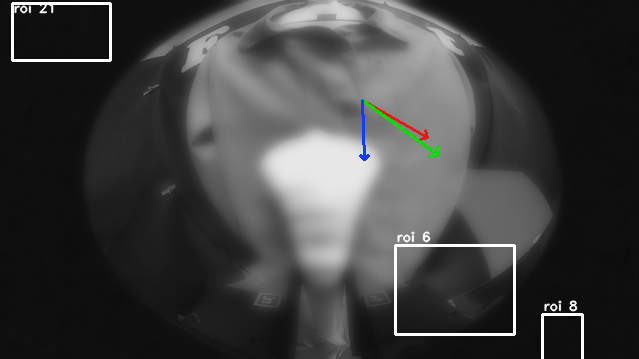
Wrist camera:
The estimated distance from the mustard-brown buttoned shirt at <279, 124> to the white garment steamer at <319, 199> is 12 cm.
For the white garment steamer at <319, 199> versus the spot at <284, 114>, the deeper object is the spot at <284, 114>.
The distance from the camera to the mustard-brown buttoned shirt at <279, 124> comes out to 17 cm.
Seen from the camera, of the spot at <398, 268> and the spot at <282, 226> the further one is the spot at <398, 268>.
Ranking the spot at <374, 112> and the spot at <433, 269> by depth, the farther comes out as the spot at <433, 269>.
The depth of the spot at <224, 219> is 24 cm.
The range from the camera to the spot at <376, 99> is 15 cm.
